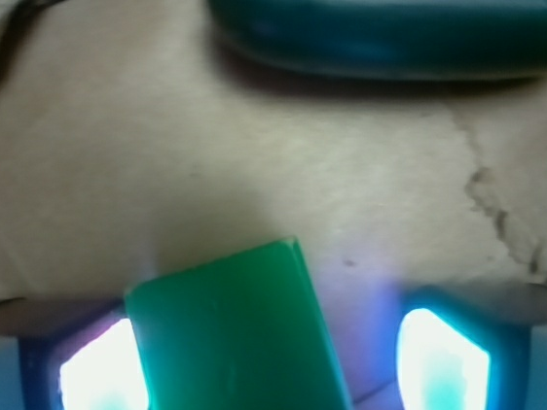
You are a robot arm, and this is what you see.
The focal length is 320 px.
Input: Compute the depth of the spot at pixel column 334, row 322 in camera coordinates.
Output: I'd say 3.6 inches.
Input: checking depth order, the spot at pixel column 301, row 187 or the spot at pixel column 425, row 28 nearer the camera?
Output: Looks like the spot at pixel column 425, row 28.
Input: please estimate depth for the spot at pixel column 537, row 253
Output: That's 3.7 inches.
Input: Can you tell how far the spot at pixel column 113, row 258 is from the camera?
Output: Roughly 3.5 inches from the viewpoint.
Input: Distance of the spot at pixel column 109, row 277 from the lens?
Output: The camera is 3.5 inches from the spot at pixel column 109, row 277.
